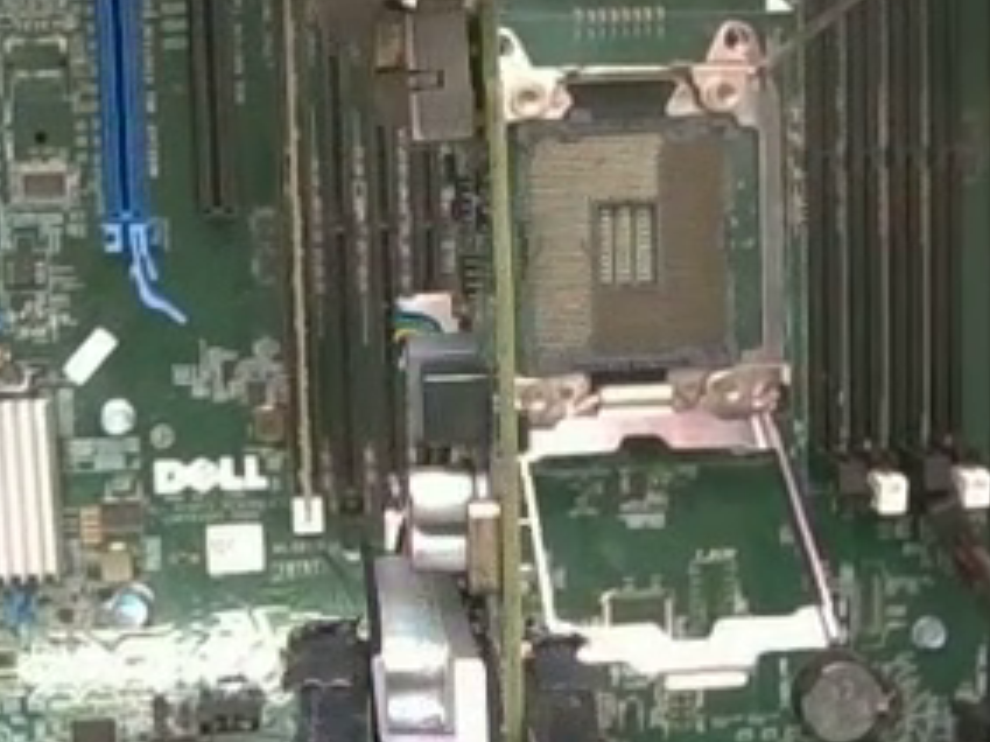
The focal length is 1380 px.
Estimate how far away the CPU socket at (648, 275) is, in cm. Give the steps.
Real size ~ 8.6 cm
Opposite edges: (638, 68), (656, 439)
Size in pixels = sqrt((656 - 638)**2 + (439 - 68)**2) = 371 px
Depth = focal length * real size / size in pixels = 1380 * 8.6 / 371 = 32.0 cm
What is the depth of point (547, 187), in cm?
32.2
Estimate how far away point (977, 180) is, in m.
0.33
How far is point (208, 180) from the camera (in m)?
0.31
